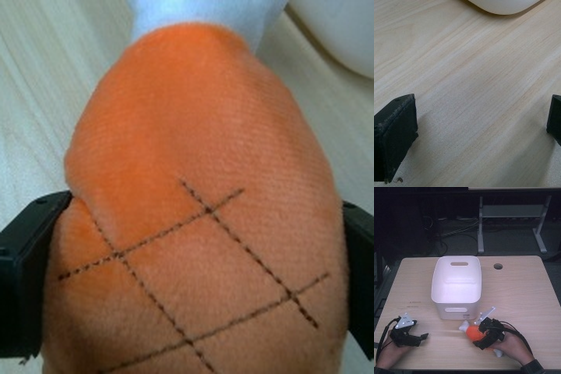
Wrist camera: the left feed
Can you tell how far the surface at <89, 353> is from the camera?
2.4 inches
Can you tell how far the orange plush toy @ <200, 217> is from the camera?
2.3 inches
Can you tell how far the surface at <143, 137> is from the camera?
2.5 inches
Can you tell how far the surface at <141, 145> is from the camera?
2.5 inches
Can you tell how far the surface at <99, 160> is from the camera?
2.6 inches
Can you tell how far the surface at <153, 139> is from the camera?
2.5 inches
Is the surface at <242, 203> less than 5 inches away from where the picture was taken? Write 1 for yes and 0 for no.
1
How far does the surface at <181, 58> lie from the point of view of this shot?
2.7 inches
